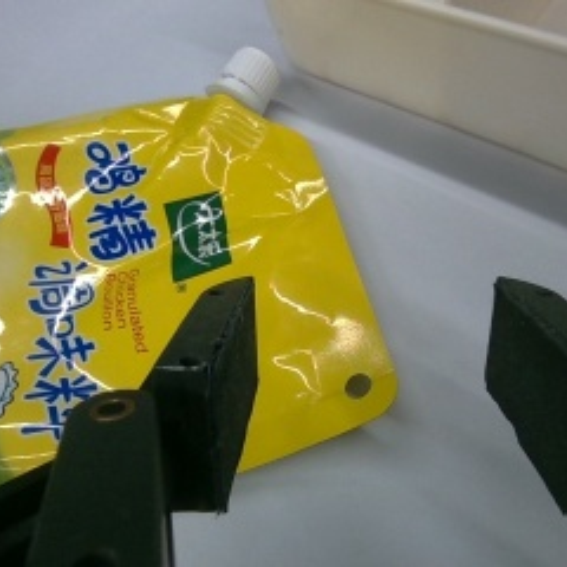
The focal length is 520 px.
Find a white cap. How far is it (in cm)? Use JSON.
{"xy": [249, 76], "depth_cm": 18.0}
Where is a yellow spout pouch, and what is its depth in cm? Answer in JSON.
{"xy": [34, 242], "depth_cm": 16.7}
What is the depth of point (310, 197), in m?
0.162
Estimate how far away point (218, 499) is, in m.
0.073
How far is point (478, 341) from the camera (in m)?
0.141
